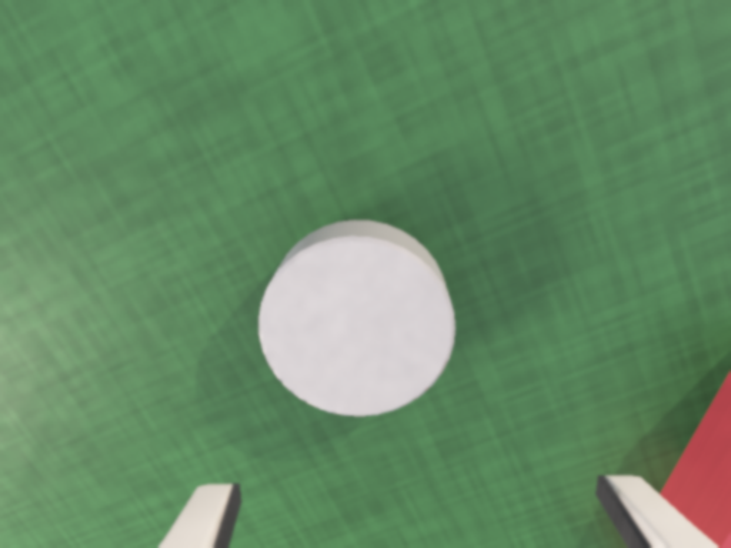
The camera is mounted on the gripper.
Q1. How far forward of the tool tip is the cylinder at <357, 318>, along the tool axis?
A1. 79mm

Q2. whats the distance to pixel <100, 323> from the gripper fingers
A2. 149mm

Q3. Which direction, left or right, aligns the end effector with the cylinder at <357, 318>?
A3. left

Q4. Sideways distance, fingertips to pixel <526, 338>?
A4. 49mm to the right

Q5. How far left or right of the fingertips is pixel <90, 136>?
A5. 96mm to the left

